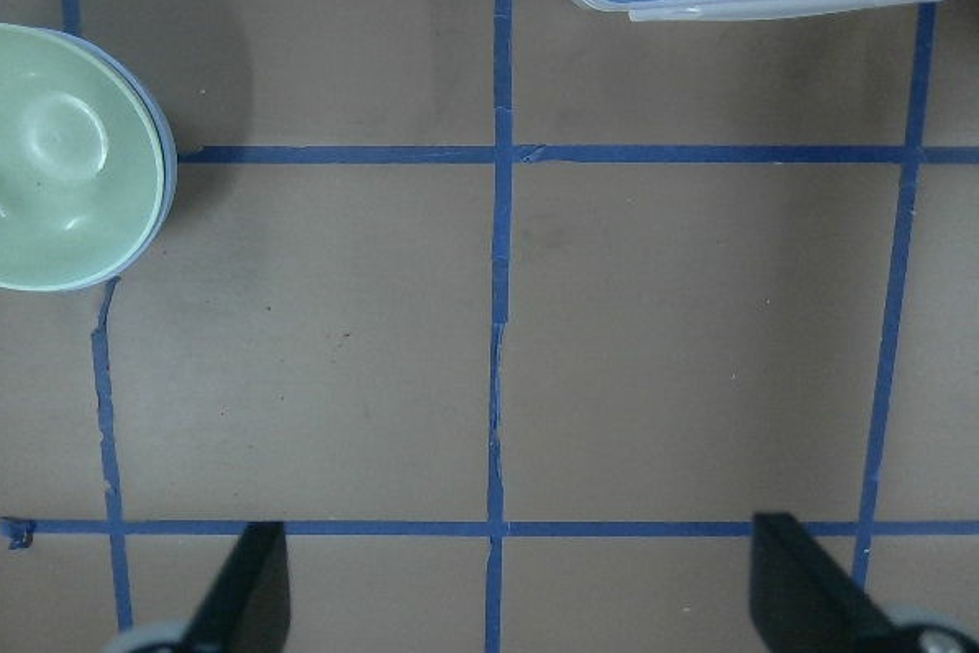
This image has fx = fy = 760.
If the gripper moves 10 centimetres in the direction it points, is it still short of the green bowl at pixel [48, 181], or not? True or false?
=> True.
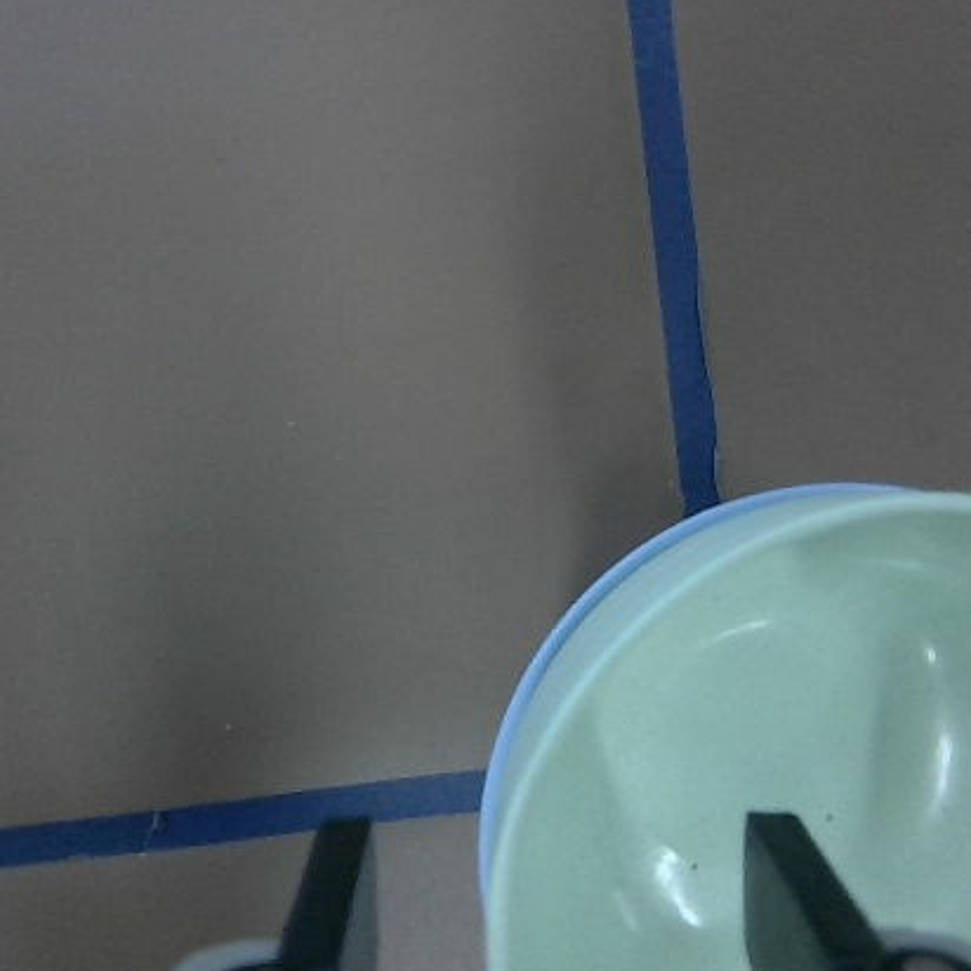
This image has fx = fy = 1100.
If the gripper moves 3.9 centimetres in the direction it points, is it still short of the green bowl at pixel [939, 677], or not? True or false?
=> True.
